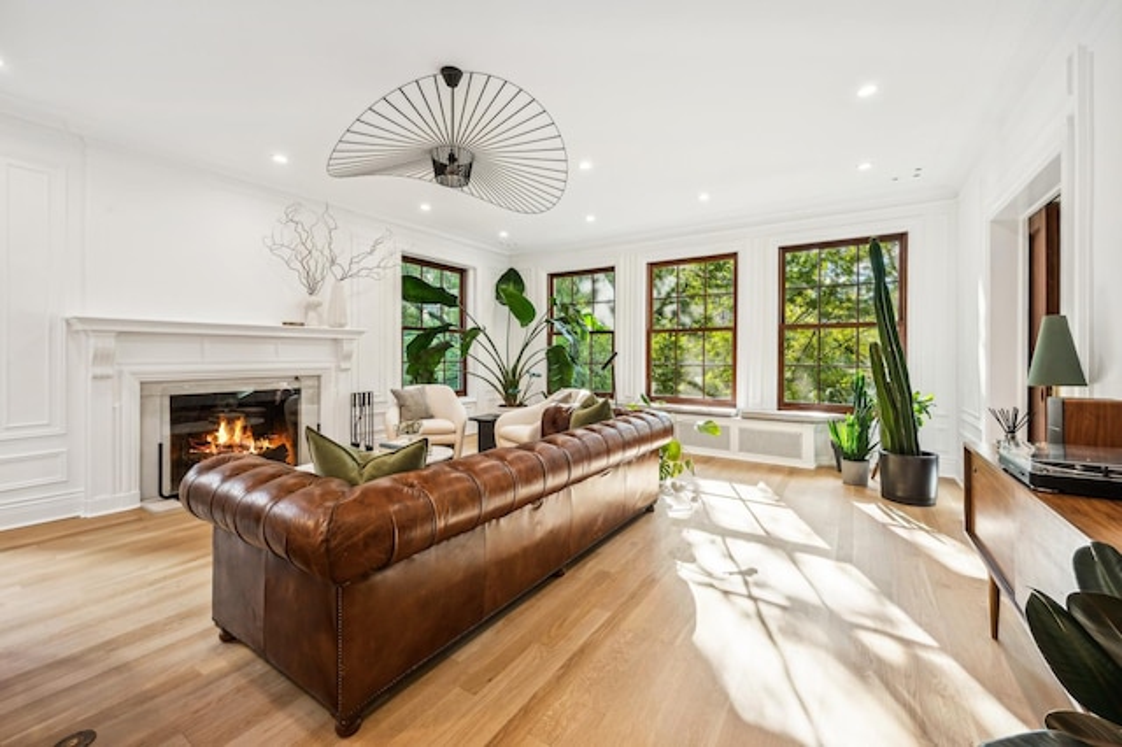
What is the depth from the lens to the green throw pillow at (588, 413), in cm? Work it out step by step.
Edges: (569, 421), (612, 408)
Physical size across the line of sight ≈ 29.7 cm
Apparent size = √((612 - 569)² + (421 - 408)²) = 45 px
Focal length ≈ 490 px
Depth = focal length × physical size / apparent size = 490 × 29.7 / 45 = 323.4 cm
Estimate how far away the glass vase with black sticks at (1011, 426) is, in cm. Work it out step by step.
Edges: (988, 413), (1028, 413)
Physical size across the line of sight ≈ 17.4 cm
Apparent size = 1028 - 988 = 40 px
Depth = focal length × physical size / apparent size = 490 × 17.4 / 40 = 213.2 cm
